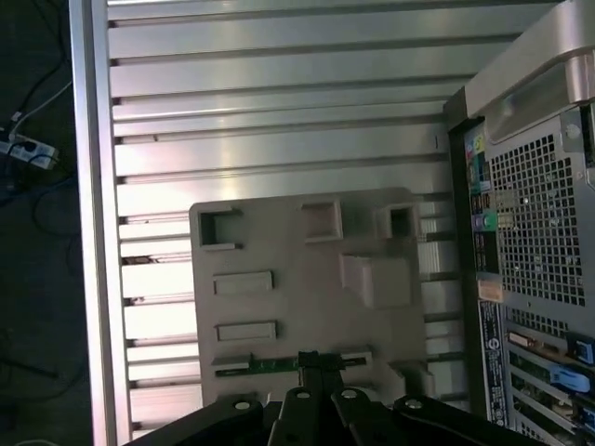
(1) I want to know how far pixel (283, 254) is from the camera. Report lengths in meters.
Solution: Roughly 0.351 m from the viewpoint.
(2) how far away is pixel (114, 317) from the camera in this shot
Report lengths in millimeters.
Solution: Roughly 353 mm.
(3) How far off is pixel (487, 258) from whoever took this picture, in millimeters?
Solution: The depth is 324 mm.
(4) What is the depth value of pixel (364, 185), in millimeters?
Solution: Roughly 362 mm from the viewpoint.
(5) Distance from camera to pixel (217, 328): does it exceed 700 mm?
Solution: no
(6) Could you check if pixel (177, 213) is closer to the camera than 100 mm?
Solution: no
